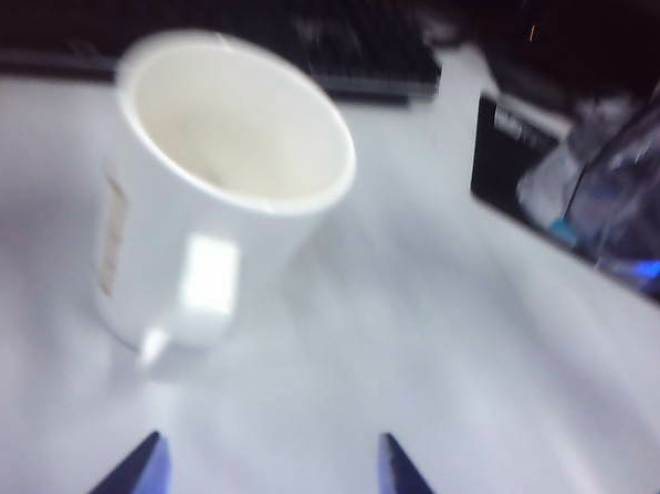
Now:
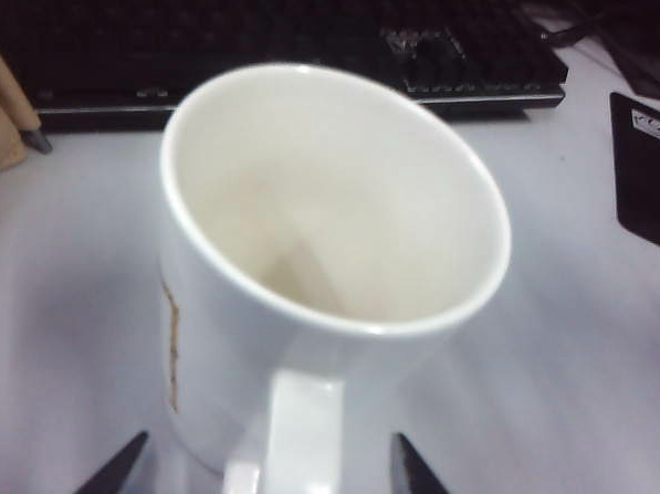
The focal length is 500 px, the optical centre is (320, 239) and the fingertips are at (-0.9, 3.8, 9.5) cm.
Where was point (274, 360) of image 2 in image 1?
[191, 228]
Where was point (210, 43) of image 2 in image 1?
[139, 11]
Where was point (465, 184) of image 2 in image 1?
[330, 130]
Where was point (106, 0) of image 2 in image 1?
out of view
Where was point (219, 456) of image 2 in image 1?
[140, 330]
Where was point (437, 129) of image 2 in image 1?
[314, 92]
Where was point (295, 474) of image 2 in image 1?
[204, 298]
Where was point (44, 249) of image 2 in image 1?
out of view
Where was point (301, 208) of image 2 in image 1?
[216, 145]
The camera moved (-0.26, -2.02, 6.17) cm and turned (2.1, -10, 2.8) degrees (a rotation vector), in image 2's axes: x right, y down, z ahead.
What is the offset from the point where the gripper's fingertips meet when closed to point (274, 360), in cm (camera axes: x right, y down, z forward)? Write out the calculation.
In image 1: (191, 228)
Lens distortion: small
Corrected for the turn = (191, 228) rotated by (-2.1, 10, -2.8) degrees = (281, 250)
Disparity in y = 250 − 360 = -110 px
Pixels from centre = 250 − 239 = 11 px
Depth = (focal length × move down − pixels from centre × move ahead) ÷ disparity = (500 × (-2.02) − 11 × 6.17) ÷ (-110) = (-1010 − 67.87) ÷ (-110) = -1077.87 ÷ (-110) = 9.8 cm
Right of the camera = (x − centre x) × depth ÷ focal length = (274 − 320) × 9.8 ÷ 500 = -0.9 cm
Down from the camera = (y − centre y) × depth ÷ focal length = (360 − 239) × 9.8 ÷ 500 = 2.4 cm
From the fingertips = (right, down, depth) − fingertips = (-0.9, 2.4, 9.8) − (-0.9, 3.8, 9.5) = (0.0, -1.4, 0.3) cm
If I closed now, would that point be between the fingertips? maybe
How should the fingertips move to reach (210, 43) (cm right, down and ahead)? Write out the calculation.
In image 1: (139, 11)
Lens distortion: small, but the point shifts too little to triangulate reliably
Depth by eye ≈ 28.0 cm
Right of the camera = (x − centre x) × depth ÷ focal length = (210 − 320) × 28.0 ÷ 500 = -6.2 cm
Down from the camera = (y − centre y) × depth ÷ focal length = (43 − 239) × 28.0 ÷ 500 = -11.0 cm
From the fingertips = (right, down, depth) − fingertips = (-6.2, -11.0, 28.0) − (-0.9, 3.8, 9.5) = (-5.3, -14.8, 18.5) cm
If I closed now, would that point be between the fingertips? no
